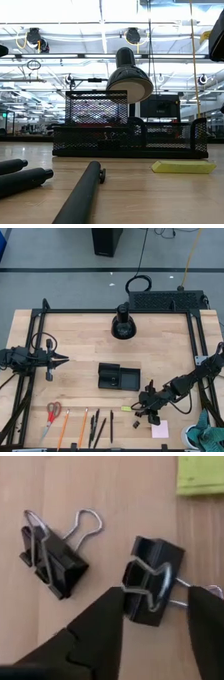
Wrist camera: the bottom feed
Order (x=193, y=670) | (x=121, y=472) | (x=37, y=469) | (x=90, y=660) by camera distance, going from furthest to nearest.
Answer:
(x=37, y=469) → (x=121, y=472) → (x=193, y=670) → (x=90, y=660)

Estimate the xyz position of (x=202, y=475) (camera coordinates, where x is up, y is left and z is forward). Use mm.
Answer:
(37, -36, 127)

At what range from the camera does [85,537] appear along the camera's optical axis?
0.153m

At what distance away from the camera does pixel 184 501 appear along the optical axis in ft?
0.439

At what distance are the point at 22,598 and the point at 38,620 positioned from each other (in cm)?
1.5

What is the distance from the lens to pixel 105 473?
0.152 meters

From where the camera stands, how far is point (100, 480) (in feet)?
0.502

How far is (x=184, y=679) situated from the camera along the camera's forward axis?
0.413 feet

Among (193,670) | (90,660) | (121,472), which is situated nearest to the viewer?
(90,660)

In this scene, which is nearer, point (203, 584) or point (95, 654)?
point (95, 654)

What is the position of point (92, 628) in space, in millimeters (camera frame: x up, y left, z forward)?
(-14, 4, 76)

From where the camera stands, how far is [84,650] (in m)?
0.066

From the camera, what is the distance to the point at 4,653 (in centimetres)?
16.4

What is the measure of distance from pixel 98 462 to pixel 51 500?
0.101 feet

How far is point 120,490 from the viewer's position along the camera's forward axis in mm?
148

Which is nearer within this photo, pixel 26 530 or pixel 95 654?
pixel 95 654

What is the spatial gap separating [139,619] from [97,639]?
6.0 cm

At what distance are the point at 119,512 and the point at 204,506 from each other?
0.038 m

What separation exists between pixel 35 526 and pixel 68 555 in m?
0.022

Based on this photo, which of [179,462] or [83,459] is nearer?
[179,462]

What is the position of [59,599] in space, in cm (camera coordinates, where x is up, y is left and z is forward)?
(-1.4, 2.4, 15.0)

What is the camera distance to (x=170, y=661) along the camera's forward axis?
129mm
